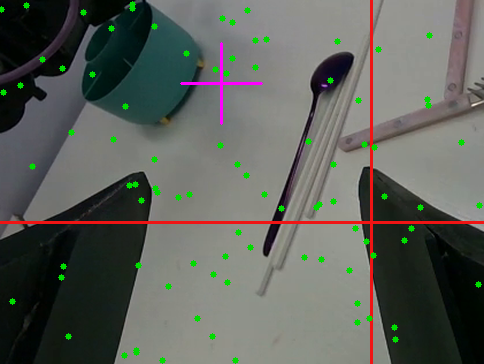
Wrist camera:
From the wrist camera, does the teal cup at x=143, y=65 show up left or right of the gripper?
Left

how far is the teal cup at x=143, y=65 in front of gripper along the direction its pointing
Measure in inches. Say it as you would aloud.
Twelve inches

